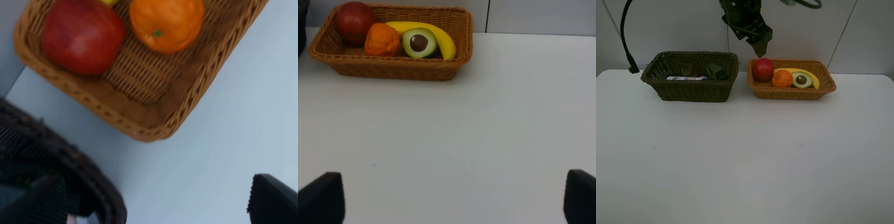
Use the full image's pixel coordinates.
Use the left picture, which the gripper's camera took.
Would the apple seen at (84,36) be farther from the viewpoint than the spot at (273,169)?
no

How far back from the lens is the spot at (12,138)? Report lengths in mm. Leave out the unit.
328

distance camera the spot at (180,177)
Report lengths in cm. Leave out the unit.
32.8

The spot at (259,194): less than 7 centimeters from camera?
no

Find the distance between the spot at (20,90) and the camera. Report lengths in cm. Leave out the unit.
35.2

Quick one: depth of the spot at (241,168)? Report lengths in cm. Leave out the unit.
32.1

